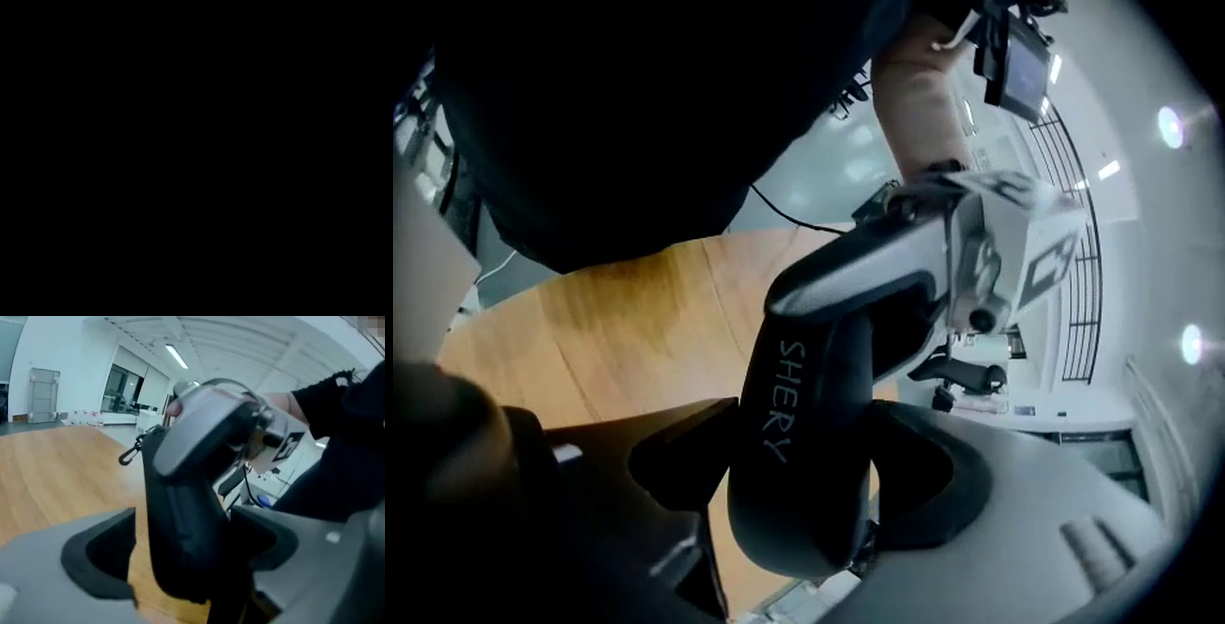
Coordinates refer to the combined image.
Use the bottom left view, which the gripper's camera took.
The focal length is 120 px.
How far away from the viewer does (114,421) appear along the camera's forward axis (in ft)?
10.278

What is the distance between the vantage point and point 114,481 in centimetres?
40.4

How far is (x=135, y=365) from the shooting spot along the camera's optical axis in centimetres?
267.6

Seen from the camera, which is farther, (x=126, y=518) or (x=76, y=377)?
(x=76, y=377)

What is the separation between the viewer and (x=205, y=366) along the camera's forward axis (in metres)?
2.551

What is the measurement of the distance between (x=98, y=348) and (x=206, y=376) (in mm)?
3108

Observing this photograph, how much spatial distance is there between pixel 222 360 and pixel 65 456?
3.101m

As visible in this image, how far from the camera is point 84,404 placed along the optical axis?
6.492 feet

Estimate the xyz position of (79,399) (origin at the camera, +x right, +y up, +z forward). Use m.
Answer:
(-2.507, 1.484, 1.792)

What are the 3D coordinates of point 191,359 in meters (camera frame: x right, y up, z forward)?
(0.026, 2.764, 2.348)

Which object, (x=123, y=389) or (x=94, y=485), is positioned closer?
(x=94, y=485)

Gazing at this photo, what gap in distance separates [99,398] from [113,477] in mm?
3248

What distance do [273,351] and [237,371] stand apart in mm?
1245

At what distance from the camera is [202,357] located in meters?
2.139

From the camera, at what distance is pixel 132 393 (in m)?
3.356

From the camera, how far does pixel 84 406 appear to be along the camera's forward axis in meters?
1.983

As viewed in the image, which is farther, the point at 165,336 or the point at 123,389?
the point at 123,389
